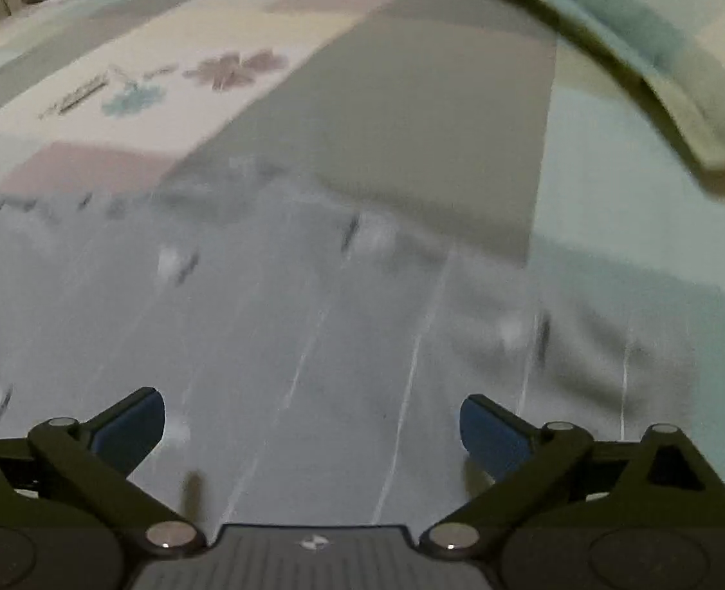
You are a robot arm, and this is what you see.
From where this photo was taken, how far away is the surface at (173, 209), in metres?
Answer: About 0.264 metres.
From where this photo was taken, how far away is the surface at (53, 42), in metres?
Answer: About 0.602 metres.
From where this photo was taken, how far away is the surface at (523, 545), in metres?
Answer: About 0.054 metres.
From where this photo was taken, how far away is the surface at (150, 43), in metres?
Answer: About 0.520 metres.
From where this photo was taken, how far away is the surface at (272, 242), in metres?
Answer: About 0.245 metres.
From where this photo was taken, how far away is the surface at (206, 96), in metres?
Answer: About 0.393 metres.
